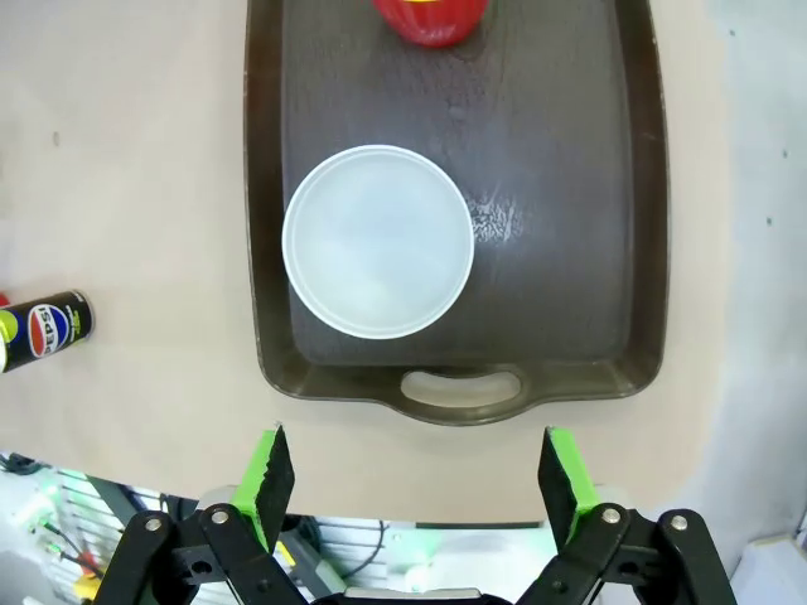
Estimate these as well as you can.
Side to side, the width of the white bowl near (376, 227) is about 113 mm.
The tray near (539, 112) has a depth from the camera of 286 mm.
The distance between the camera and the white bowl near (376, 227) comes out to 303 mm.
